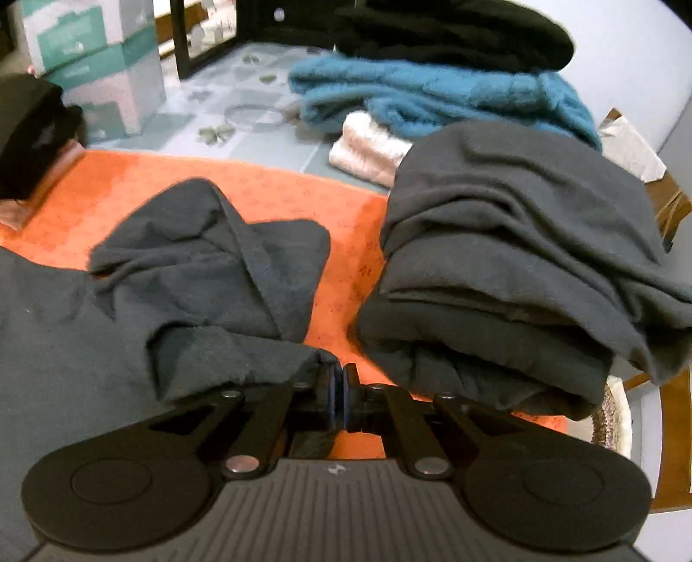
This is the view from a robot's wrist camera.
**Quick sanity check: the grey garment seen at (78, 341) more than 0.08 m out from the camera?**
yes

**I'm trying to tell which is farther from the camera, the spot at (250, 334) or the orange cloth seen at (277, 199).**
the orange cloth seen at (277, 199)

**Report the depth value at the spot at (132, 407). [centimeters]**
17.7 cm

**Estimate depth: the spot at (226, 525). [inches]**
1.5 in

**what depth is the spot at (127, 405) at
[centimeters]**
17.7 cm

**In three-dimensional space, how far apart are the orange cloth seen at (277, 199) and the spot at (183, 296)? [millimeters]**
142 mm

